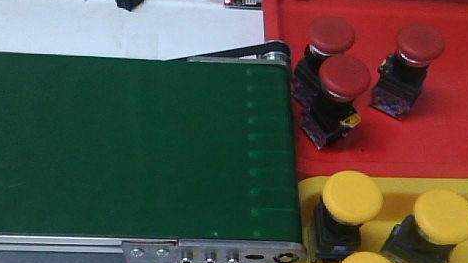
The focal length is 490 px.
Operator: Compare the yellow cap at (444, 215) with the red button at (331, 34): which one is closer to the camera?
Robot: The yellow cap.
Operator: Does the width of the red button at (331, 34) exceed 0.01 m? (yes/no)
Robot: Yes.
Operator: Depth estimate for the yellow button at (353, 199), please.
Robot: 0.309 m.
